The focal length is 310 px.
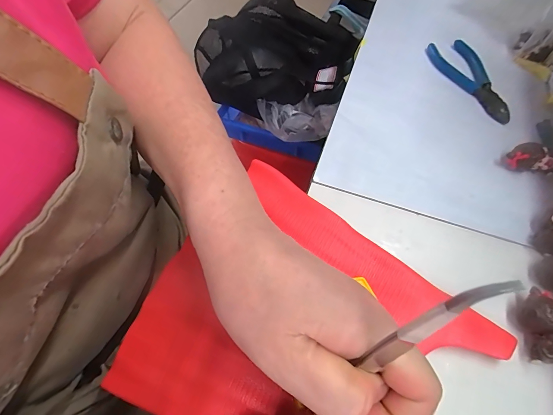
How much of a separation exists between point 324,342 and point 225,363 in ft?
0.299

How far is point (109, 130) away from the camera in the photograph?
0.517 feet

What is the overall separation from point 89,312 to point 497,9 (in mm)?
579

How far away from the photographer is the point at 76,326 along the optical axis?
217mm

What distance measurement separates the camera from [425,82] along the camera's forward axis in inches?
13.70

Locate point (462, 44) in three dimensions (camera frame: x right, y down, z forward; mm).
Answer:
(219, -192, 366)

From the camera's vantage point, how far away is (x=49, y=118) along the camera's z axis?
13.1 cm

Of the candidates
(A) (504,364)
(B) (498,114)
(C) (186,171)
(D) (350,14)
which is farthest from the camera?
(D) (350,14)

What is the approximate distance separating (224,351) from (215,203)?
99 millimetres

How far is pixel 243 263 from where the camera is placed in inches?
5.45

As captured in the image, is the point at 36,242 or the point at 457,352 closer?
the point at 36,242

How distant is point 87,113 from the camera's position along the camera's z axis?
143mm

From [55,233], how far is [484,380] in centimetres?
25.4

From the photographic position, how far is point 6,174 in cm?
13.1

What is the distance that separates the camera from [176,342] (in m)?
0.197

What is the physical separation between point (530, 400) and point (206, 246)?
21.9 cm

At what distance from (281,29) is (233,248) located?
0.569m

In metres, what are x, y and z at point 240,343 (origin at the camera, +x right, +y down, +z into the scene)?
(-0.016, 0.060, 0.137)

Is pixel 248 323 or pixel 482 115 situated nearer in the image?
pixel 248 323

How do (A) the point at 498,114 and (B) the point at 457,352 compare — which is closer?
(B) the point at 457,352

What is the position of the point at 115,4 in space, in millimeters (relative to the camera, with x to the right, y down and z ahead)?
(-109, -137, 210)

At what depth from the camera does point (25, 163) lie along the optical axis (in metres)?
0.133

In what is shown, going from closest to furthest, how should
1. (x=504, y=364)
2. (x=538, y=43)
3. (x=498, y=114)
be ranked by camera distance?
(x=504, y=364) → (x=498, y=114) → (x=538, y=43)
